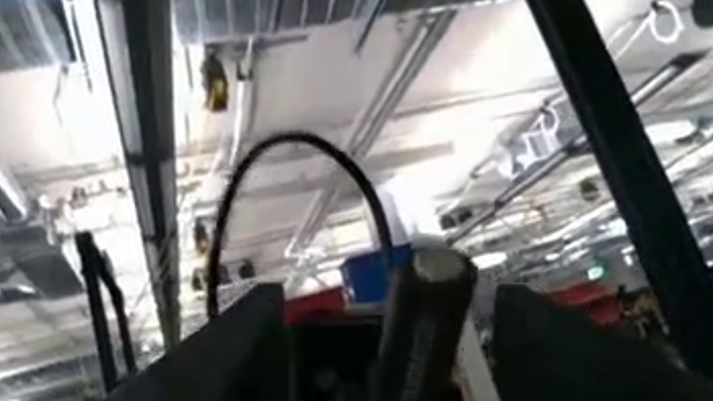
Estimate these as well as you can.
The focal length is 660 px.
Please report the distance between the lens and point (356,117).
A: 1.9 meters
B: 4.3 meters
B
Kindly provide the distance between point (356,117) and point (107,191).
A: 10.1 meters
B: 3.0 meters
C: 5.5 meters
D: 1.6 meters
D
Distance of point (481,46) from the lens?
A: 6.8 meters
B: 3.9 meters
B
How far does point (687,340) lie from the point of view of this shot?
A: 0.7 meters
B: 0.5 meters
B
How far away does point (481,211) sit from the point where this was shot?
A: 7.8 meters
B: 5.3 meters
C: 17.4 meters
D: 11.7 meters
B
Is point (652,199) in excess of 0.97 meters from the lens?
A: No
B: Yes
A
